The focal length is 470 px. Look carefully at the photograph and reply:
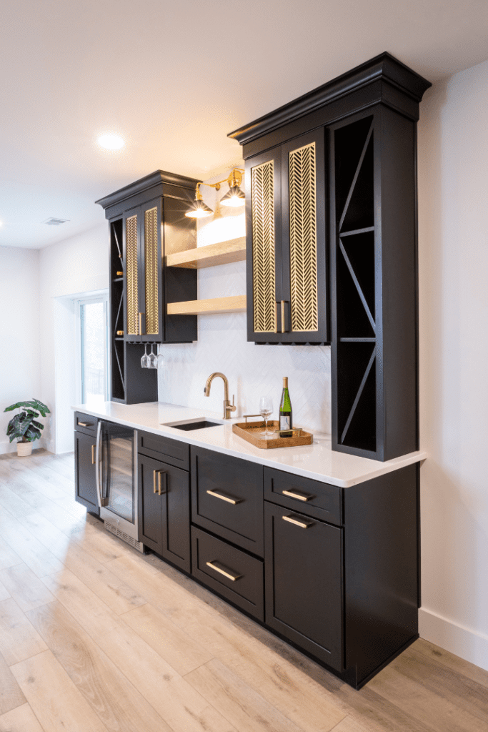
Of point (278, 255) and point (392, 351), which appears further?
point (278, 255)

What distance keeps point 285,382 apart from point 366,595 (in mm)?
1090

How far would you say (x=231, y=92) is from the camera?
231cm

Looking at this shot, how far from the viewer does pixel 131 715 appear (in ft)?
6.07

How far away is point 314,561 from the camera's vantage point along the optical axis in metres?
2.01

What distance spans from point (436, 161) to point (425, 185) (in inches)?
4.4

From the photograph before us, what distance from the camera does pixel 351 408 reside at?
237 cm

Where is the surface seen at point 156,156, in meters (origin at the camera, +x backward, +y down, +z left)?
(-3.11, -1.38, 0.58)

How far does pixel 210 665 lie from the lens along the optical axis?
6.95ft

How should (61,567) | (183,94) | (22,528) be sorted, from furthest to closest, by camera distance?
(22,528) → (61,567) → (183,94)

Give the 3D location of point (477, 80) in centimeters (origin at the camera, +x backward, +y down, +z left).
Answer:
(-207, -125, -102)

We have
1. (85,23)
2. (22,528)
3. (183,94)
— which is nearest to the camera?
(85,23)

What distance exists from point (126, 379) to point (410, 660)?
2.85m

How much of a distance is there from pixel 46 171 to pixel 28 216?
139 cm

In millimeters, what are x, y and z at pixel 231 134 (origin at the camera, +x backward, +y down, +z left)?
(-2768, -1352, 75)

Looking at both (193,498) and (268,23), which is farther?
(193,498)

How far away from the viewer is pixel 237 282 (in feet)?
11.0

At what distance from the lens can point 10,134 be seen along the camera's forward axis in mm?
2754

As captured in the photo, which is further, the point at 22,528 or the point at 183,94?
the point at 22,528

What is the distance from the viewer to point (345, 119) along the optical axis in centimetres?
223

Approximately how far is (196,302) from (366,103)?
1.59 m

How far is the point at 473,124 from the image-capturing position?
2.09 metres

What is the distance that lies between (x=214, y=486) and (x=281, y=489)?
53 cm
